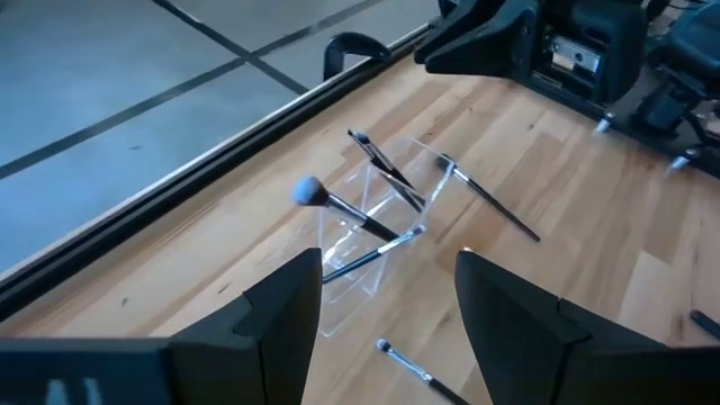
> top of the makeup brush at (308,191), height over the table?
11 cm
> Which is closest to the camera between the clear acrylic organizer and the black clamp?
the clear acrylic organizer
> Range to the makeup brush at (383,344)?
31 cm
